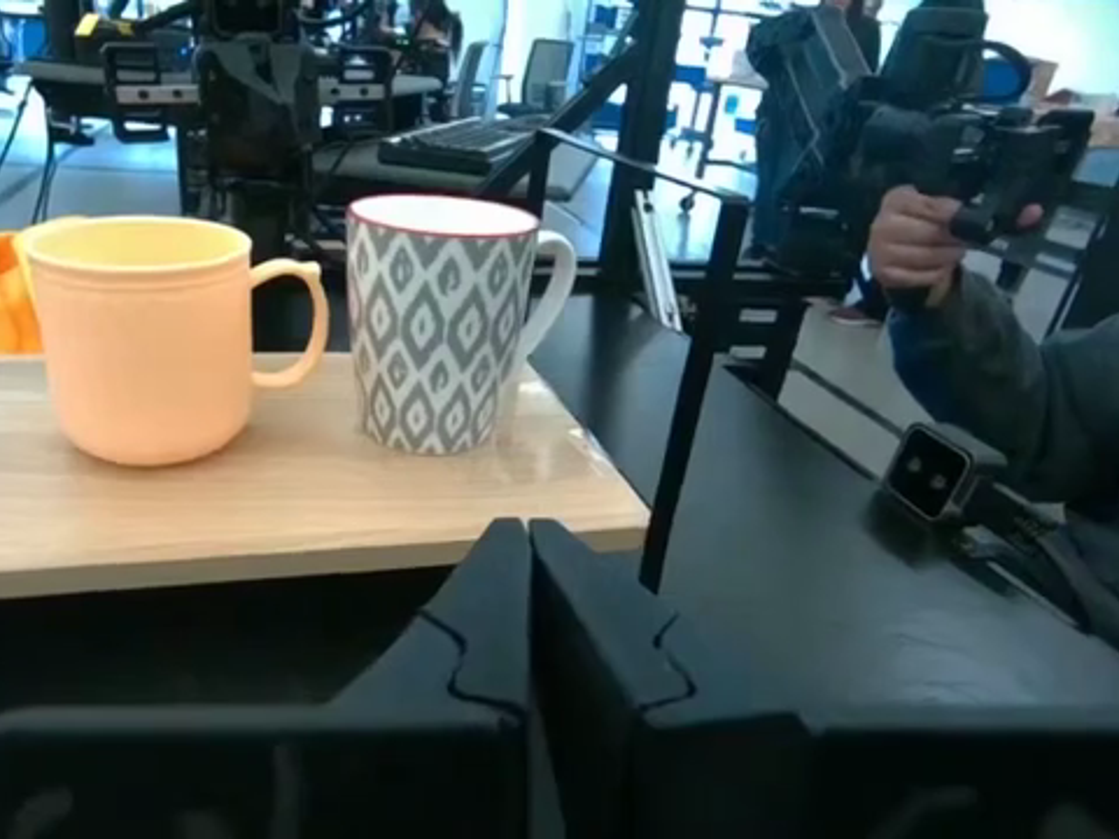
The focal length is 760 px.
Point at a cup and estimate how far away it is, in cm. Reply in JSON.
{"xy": [444, 252], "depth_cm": 30.0}
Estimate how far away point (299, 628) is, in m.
0.32
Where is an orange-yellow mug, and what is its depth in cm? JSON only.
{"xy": [143, 280], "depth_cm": 27.6}
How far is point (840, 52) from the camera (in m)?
0.80
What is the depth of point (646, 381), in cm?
58.8
